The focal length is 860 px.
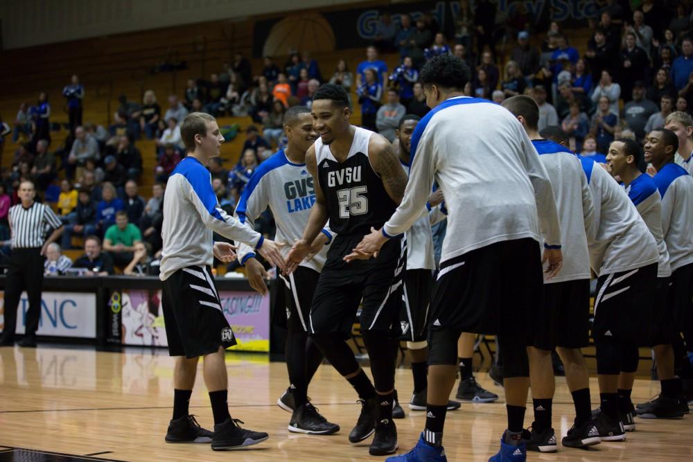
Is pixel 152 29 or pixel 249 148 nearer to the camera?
pixel 249 148

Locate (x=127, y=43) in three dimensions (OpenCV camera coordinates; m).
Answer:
(-6.75, -5.78, 26.59)

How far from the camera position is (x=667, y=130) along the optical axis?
22.2 feet

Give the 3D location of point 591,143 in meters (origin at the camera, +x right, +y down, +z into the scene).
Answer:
(3.56, -1.28, 12.52)

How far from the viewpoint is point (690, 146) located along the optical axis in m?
7.22

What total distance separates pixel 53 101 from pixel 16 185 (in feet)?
24.8

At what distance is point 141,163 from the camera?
2088cm

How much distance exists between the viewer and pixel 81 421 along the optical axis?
6332 mm

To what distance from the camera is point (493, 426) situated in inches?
243

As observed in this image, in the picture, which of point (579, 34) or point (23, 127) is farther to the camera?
point (23, 127)

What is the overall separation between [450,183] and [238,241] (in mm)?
1788

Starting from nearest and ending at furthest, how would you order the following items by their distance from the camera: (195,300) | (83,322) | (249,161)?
(195,300)
(83,322)
(249,161)

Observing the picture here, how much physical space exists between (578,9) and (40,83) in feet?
57.5

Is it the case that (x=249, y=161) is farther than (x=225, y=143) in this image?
No

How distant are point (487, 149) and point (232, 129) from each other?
16.5 m

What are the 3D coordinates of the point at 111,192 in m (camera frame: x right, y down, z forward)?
(-4.94, -0.82, 18.16)

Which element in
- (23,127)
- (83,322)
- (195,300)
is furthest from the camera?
(23,127)

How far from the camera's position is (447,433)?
19.1ft

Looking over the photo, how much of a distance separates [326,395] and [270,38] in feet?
56.5

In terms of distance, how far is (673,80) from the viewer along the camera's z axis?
13.8 metres

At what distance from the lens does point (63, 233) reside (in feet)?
60.2

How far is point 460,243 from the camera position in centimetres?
422

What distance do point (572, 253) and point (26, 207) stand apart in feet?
32.6
